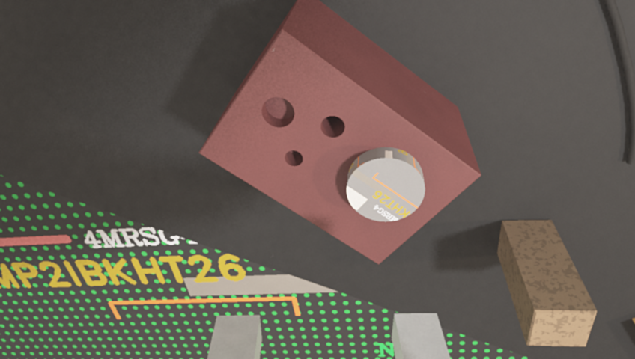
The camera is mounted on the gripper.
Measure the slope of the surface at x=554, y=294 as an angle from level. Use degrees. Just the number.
90

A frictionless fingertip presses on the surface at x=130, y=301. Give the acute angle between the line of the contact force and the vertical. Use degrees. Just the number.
0

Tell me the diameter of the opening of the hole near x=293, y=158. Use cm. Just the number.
0.7

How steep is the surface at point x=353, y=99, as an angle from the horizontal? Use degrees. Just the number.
0

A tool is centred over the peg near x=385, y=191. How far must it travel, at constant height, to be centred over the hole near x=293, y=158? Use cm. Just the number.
3.7

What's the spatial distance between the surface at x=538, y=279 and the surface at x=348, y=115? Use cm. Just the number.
13.0

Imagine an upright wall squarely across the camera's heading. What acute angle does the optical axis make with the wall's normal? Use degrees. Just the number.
56

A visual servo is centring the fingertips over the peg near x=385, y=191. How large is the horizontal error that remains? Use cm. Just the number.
2.2

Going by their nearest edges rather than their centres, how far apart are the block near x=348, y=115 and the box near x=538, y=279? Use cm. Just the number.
6.7

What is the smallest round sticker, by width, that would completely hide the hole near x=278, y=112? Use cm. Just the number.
1.2

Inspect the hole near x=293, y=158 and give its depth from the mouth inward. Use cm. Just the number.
0.9

